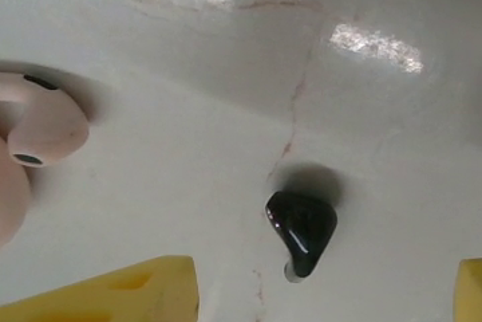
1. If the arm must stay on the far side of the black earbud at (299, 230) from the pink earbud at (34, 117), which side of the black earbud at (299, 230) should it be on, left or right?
Right
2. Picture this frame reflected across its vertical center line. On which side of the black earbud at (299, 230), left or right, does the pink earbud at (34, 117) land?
Right
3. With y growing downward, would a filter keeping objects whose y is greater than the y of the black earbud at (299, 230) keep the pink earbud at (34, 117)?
No
